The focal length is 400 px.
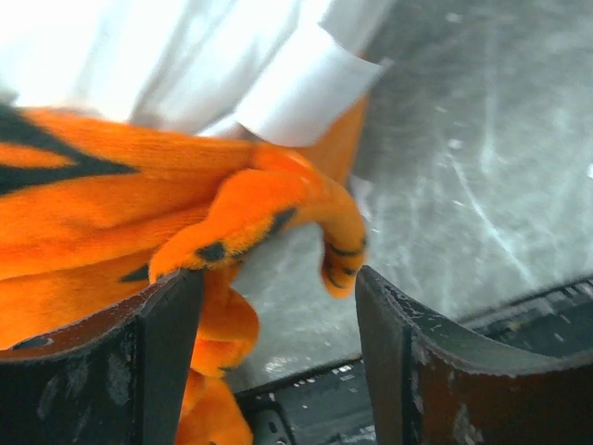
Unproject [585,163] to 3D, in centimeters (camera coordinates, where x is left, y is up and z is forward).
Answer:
(-22.1, 4.5, 30.4)

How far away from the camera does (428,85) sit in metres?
0.314

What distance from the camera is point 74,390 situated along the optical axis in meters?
0.063

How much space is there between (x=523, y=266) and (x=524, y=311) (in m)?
0.037

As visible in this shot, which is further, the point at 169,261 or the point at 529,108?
the point at 529,108

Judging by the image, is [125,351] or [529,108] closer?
[125,351]

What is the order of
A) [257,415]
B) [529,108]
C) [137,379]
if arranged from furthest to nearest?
[257,415] → [529,108] → [137,379]

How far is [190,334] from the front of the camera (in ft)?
0.425

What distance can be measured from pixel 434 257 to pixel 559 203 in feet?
0.337

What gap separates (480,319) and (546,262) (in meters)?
0.068

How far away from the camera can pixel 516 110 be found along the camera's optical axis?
307 millimetres

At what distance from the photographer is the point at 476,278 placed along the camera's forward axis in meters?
0.323

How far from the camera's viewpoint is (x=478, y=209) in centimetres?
31.7

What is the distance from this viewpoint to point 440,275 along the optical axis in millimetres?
327

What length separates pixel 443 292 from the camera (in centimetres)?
32.8

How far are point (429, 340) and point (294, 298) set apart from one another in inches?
10.68

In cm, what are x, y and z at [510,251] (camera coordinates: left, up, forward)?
(-17.0, -2.3, 31.7)

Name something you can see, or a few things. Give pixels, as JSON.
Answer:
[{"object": "pillowcase hem", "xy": [296, 93]}]
